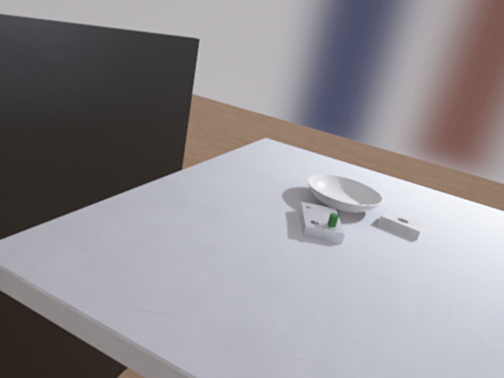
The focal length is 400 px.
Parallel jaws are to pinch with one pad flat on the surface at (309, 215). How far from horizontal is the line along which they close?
About 89°
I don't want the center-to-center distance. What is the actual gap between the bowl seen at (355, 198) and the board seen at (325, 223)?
About 0.01 metres
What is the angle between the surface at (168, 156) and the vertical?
About 0°
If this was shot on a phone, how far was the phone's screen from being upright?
About 22°
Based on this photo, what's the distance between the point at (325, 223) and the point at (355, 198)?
About 0.18 metres
